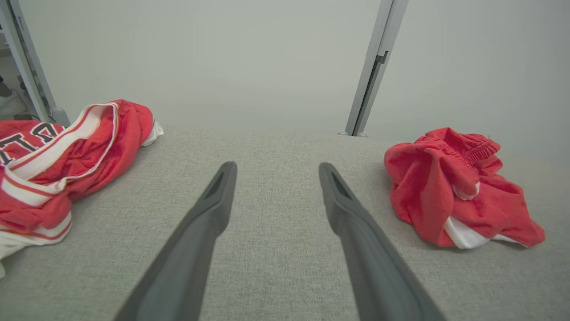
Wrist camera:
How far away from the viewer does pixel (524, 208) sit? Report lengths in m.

Roughly 0.222 m.

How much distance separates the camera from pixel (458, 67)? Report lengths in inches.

Roughly 24.7 in.

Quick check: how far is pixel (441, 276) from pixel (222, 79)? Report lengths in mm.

Roughly 660 mm.

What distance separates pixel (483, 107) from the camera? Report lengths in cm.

Roughly 68.9 cm.

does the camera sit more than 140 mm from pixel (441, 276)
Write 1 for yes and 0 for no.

1

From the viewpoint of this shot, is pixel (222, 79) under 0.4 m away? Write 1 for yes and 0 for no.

0

